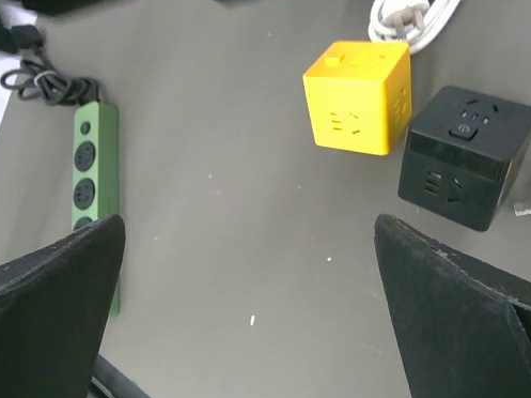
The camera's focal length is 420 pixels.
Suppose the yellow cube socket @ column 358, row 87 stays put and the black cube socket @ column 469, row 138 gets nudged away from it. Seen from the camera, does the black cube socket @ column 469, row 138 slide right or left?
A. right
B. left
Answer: A.
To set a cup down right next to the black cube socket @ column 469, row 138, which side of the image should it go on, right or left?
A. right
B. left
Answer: A.
